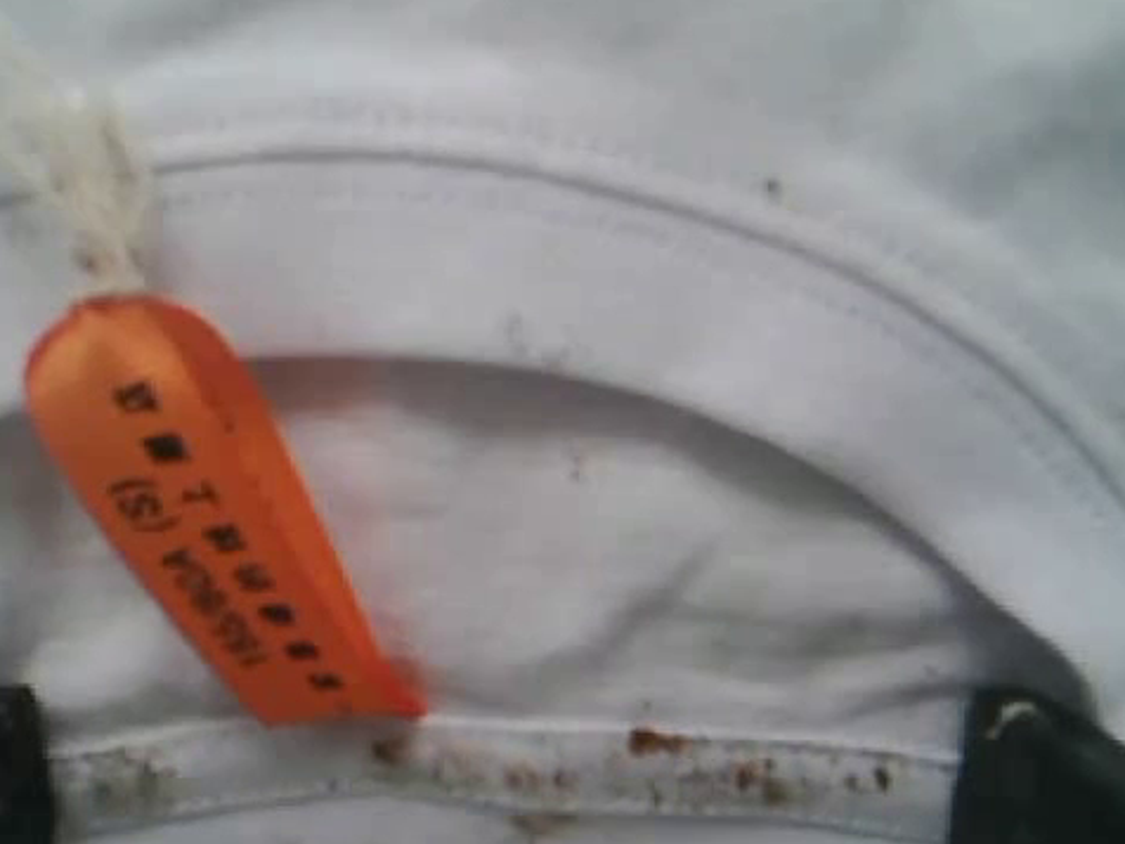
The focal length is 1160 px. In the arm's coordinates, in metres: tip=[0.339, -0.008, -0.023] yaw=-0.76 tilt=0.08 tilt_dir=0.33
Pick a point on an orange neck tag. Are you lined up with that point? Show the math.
Orange neck tag: pixel (209, 516)
Where the gripper would land: (514, 771)
Gap right in the image ≈ -0.027 m
Gap up in the image ≈ 0.032 m
Image right, in the arm's axes = (cos(yaw), sin(yaw)) = (cos(-0.76), sin(-0.76)) = (0.725, -0.689)
Image up, in the arm's axes = (-sin(yaw), cos(yaw)) = (0.689, 0.725)
Move = gap right × image right + gap up × image up = -0.027 × (0.725, -0.689) + 0.032 × (0.689, 0.725) = (0.002, 0.042) m
New position = tip + move = (0.339, -0.008) + (0.002, 0.042) = (0.341, 0.034) m
Distance to move = √(0.002² + 0.042²) = 0.042 m
Lined up (within 0.02 m)? 0.042 ≥ 0.02, so no
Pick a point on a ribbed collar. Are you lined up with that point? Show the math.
Ribbed collar: pixel (693, 256)
Where the gripper would land: (514, 771)
Gap right in the image ≈ 0.015 m
Gap up in the image ≈ 0.053 m
Image right, in the arm's axes = (cos(yaw), sin(yaw)) = (cos(-0.76), sin(-0.76)) = (0.725, -0.689)
Image up, in the arm's axes = (-sin(yaw), cos(yaw)) = (0.689, 0.725)
Move = gap right × image right + gap up × image up = 0.015 × (0.725, -0.689) + 0.053 × (0.689, 0.725) = (0.047, 0.028) m
New position = tip + move = (0.339, -0.008) + (0.047, 0.028) = (0.386, 0.020) m
Distance to move = √(0.047² + 0.028²) = 0.055 m
Lined up (within 0.02 m)? 0.055 ≥ 0.02, so no
